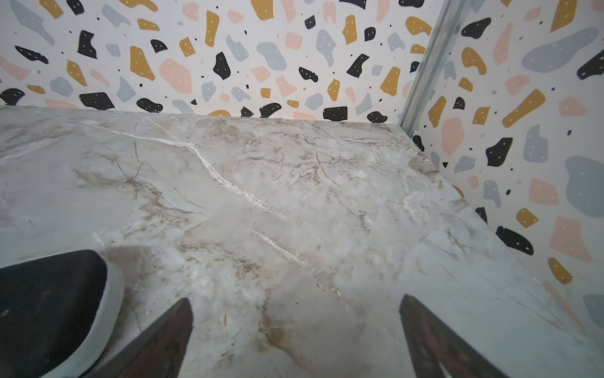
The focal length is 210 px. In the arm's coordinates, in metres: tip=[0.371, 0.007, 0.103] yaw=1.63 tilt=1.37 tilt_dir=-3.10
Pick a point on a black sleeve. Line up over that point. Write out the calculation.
Black sleeve: pixel (48, 311)
Going straight down, the gripper lands at: (288, 370)
Offset right in the image ≈ -0.155 m
Offset up in the image ≈ 0.016 m
Image right, in the arm's axes = (cos(yaw), sin(yaw)) = (cos(1.63), sin(1.63)) = (-0.059, 0.998)
Image up, in the arm's axes = (-sin(yaw), cos(yaw)) = (-0.998, -0.059)
Move = offset right × image right + offset up × image up = -0.155 × (-0.059, 0.998) + 0.016 × (-0.998, -0.059) = (-0.007, -0.156) m
New position = tip + move = (0.371, 0.007) + (-0.007, -0.156) = (0.364, -0.149) m
Distance to move = √((-0.007)² + (-0.156)²) = 0.156 m
Lined up before moving (within 0.02 m)? 0.156 ≥ 0.02, so no
